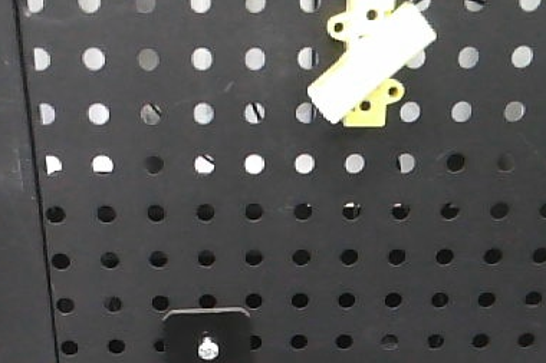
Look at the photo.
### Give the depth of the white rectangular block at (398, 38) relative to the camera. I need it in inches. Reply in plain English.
I'd estimate 7.6 inches.

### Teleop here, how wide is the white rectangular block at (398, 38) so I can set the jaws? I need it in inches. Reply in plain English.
That'd be about 0.5 inches.

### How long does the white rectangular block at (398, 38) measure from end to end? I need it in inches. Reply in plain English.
1.4 inches or so.

